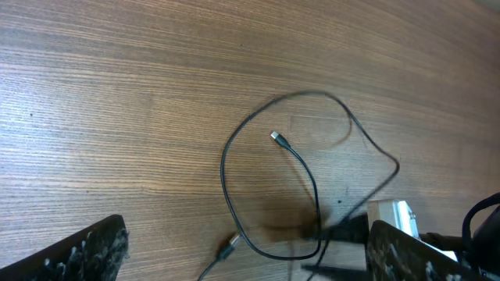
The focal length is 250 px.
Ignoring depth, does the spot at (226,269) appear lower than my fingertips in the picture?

yes

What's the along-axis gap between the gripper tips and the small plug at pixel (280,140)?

0.211 m

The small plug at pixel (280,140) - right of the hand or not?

yes

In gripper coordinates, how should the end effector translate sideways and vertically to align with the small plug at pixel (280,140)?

right: 0.037 m, down: 0.064 m

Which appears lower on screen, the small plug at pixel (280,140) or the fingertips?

the fingertips

